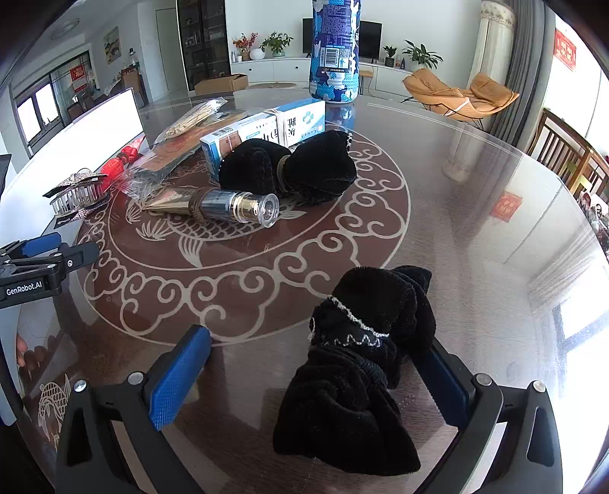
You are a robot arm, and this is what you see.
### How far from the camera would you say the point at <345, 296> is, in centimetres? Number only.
8.8

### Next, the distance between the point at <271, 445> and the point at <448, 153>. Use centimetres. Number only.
34.4

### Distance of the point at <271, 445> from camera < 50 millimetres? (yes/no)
no

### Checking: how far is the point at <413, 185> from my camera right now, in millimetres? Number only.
193

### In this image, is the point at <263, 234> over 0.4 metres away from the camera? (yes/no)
no

